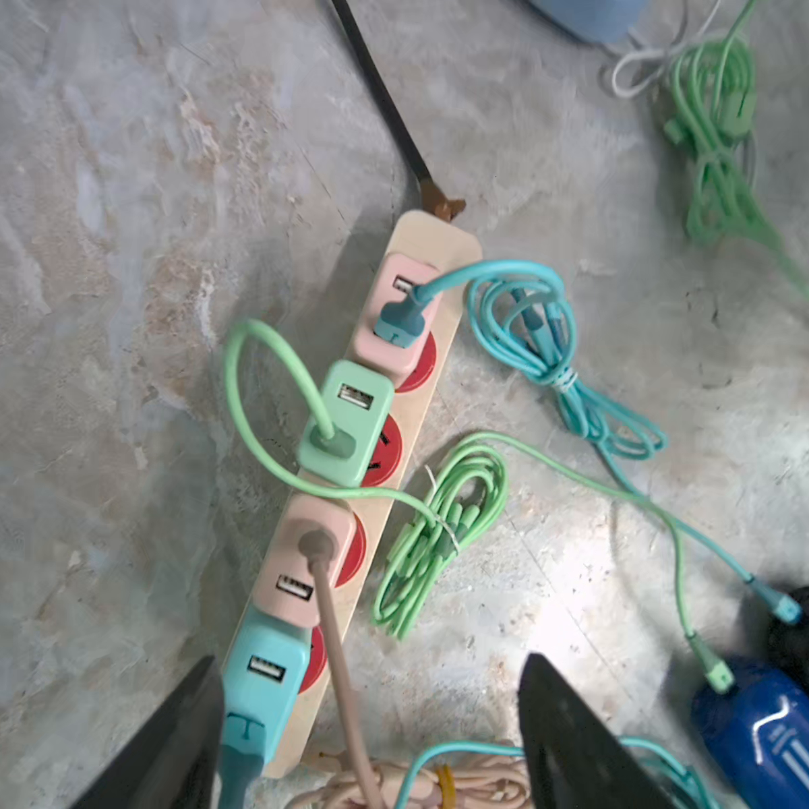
Up or down, going by the wrist camera, to point the end effector at the beige power strip?
=> up
Up or down, going by the wrist camera, to point the end effector at the teal USB plug at pixel 354,392?
=> up
The beige power strip, left or right of the fingertips, and how much (centimeters)?
=> 2.8 cm right
Give the lateral move that would center the gripper on the teal USB plug at pixel 354,392. (Unit: centimeters)
=> 0.6 cm left
